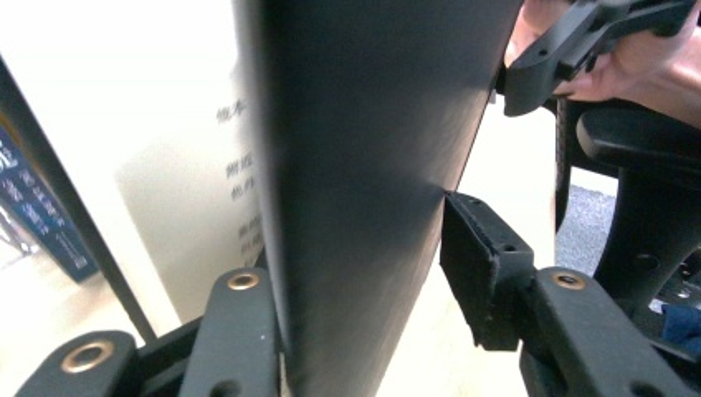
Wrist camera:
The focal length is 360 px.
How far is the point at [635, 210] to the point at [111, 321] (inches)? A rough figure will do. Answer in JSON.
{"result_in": 18}
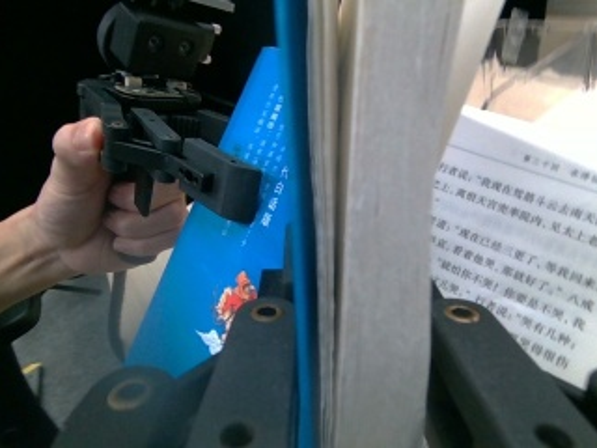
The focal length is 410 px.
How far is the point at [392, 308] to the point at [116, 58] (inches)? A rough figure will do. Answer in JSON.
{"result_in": 9}
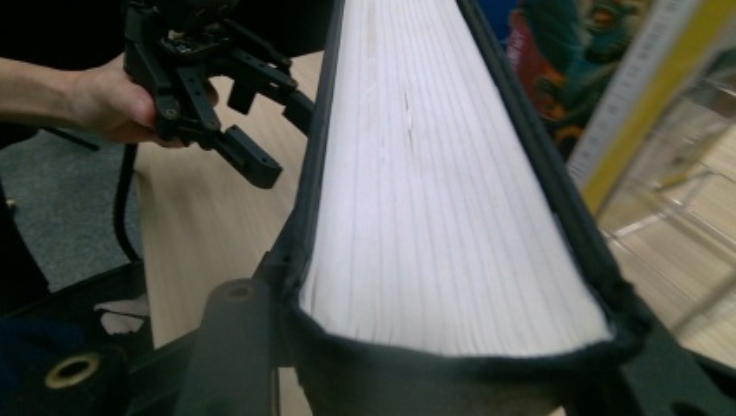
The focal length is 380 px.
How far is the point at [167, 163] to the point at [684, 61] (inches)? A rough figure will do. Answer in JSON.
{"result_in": 16}
